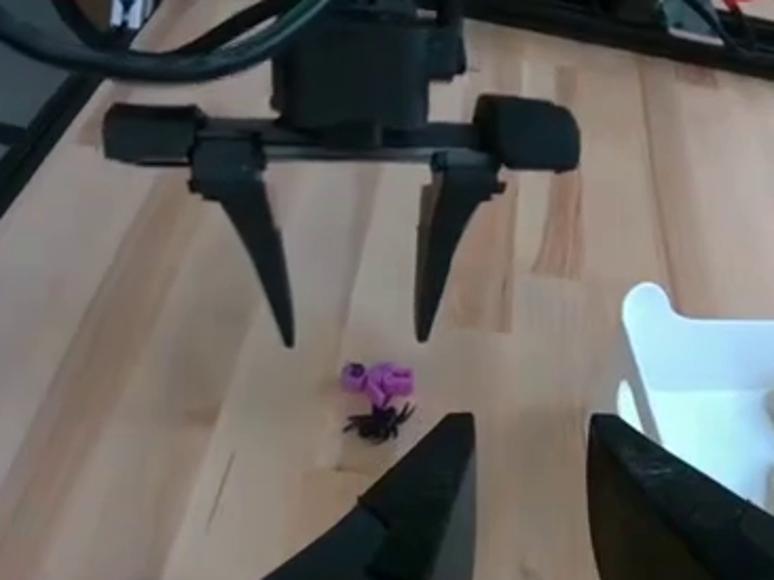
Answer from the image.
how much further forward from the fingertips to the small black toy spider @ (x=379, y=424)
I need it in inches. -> 7.5 inches
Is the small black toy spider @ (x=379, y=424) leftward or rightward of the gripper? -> left
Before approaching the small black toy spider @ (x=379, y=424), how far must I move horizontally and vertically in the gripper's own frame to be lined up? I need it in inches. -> left 2.3 inches, down 3.7 inches
